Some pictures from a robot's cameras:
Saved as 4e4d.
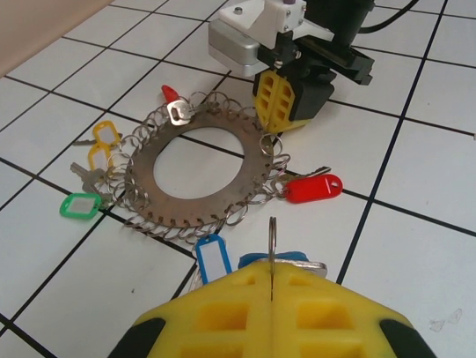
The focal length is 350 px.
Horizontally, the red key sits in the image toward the right.
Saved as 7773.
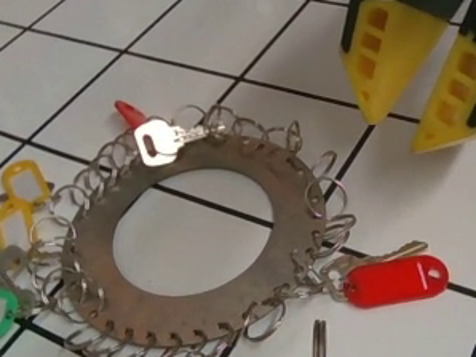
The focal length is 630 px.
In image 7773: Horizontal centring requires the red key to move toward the left.
